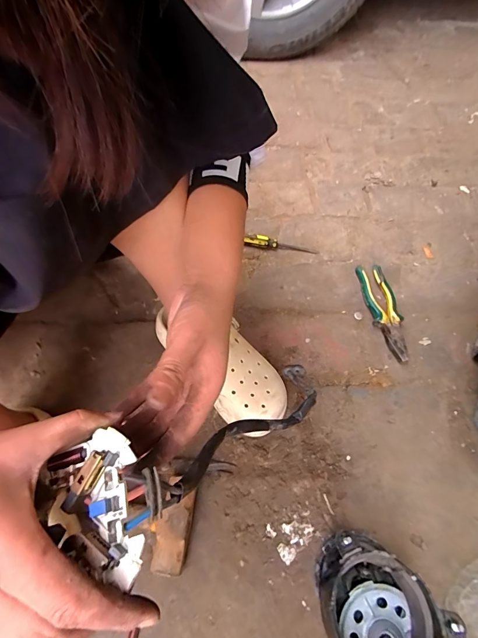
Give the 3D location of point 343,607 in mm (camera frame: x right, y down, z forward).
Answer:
(120, 330, 388)

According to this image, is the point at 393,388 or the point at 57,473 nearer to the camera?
the point at 57,473

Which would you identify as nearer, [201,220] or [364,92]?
[201,220]

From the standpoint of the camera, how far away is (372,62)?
3.677 feet

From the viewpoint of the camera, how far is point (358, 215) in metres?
0.728

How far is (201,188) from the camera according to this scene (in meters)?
0.307

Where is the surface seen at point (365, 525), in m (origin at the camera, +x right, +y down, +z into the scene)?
(0.164, 0.266, 0.437)

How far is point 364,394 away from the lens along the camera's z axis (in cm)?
52.7

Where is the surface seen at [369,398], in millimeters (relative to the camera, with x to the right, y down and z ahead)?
(202, 123, 524)

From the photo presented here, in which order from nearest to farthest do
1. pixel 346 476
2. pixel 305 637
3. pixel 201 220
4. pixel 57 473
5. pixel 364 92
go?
pixel 57 473
pixel 201 220
pixel 305 637
pixel 346 476
pixel 364 92

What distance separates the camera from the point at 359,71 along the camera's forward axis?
3.574 feet

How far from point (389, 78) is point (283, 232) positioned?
2.578 feet

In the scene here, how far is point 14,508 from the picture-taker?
0.168 m

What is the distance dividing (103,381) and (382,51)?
1367 mm

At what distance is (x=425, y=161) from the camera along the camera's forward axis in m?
0.835

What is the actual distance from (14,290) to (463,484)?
574 mm

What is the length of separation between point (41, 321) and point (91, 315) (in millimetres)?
81

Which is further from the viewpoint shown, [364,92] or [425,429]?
[364,92]

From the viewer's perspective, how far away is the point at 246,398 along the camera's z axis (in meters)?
0.466

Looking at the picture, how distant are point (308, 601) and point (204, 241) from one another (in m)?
0.430

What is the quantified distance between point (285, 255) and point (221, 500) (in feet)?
1.451

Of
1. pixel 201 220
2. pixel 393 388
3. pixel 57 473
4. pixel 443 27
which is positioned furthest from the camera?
pixel 443 27

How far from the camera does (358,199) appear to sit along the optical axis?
75.0cm
